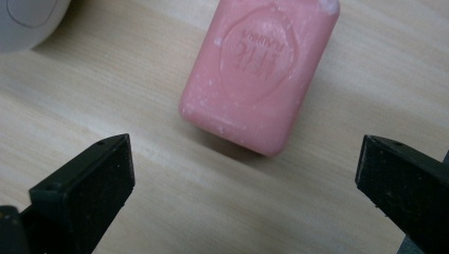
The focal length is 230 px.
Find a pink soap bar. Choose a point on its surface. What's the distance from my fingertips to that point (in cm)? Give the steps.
Where the fingertips would meet: pixel (242, 140), depth ≈ 11.2 cm
Pink soap bar: pixel (267, 39), depth ≈ 9.9 cm
Ahead = object depth - fingertip depth = 9.9 - 11.2 = -1.3 cm
Right of the fingertips ≈ 1.0 cm
Down from the fingertips ≈ -4.4 cm
Distance = √(ahead² + right² + down²) = √((-1.3)² + 1.0² + (-4.4)²) = 4.7 cm
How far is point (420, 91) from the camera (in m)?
0.12
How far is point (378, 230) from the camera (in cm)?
12.3
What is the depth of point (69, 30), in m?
0.14
